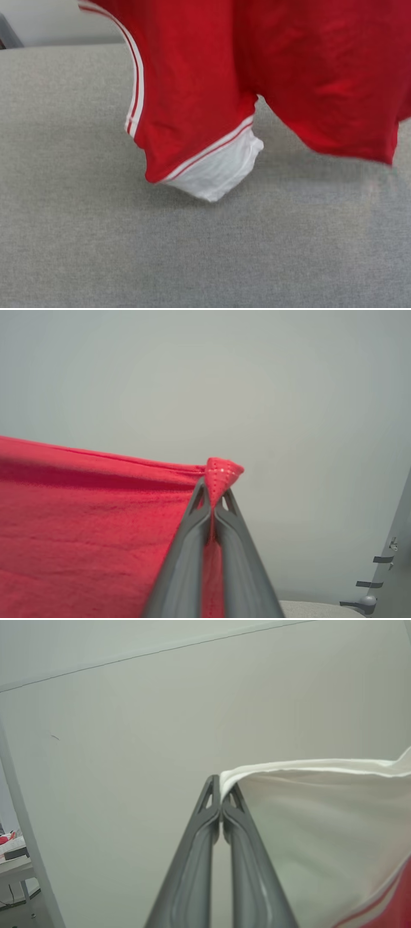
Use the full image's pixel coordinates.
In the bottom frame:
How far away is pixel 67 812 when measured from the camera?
1.642 ft

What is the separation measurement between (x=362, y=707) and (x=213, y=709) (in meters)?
0.376

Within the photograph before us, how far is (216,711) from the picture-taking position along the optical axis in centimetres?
48.4

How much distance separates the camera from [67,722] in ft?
1.567

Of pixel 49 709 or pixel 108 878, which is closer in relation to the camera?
pixel 49 709

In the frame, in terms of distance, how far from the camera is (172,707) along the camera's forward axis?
0.479m

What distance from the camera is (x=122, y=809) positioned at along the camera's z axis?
1.651 feet

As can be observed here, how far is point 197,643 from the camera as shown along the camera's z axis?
0.466 meters

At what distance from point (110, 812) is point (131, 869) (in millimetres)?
152

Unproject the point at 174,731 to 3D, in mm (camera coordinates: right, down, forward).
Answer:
(-72, -101, 488)

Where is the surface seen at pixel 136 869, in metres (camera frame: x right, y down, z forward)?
(-0.169, 0.236, 0.524)

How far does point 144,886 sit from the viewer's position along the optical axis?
53.1 cm

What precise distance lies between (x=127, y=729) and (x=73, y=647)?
0.225 metres

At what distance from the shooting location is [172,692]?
474mm

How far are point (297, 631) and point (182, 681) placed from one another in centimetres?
30.2

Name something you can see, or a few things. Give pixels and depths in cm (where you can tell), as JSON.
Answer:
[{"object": "pale partition wall", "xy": [196, 714], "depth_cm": 48.3}, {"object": "white sleeve", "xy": [325, 825]}]

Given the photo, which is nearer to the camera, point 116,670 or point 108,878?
point 116,670
